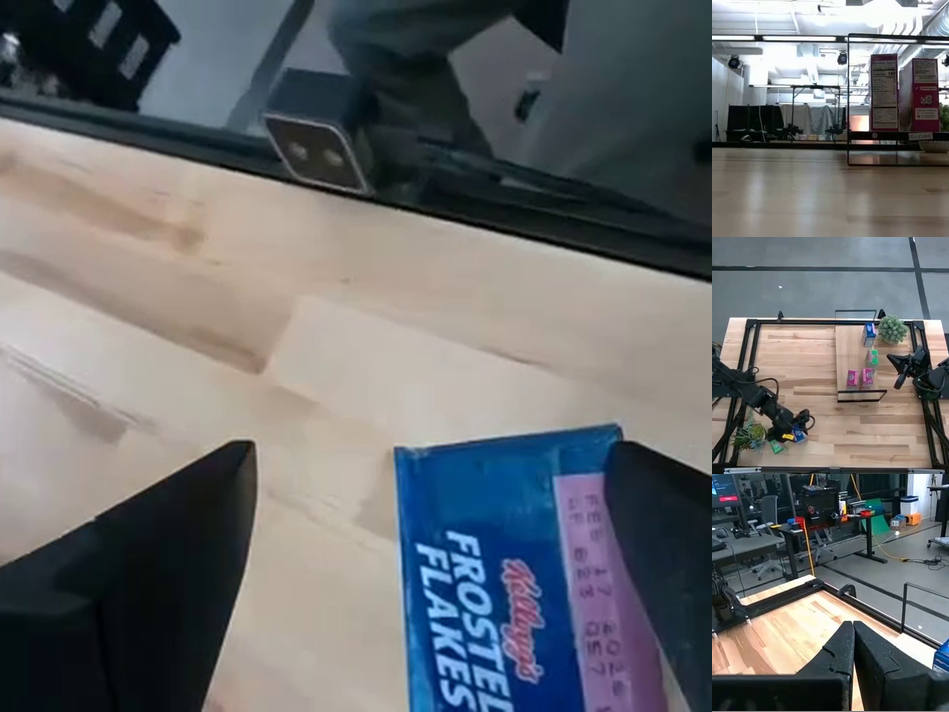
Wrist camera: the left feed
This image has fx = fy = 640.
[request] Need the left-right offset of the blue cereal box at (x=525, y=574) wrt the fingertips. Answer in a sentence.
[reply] To be in line with the blue cereal box at (x=525, y=574), the fingertips should slide 0.6in to the right.
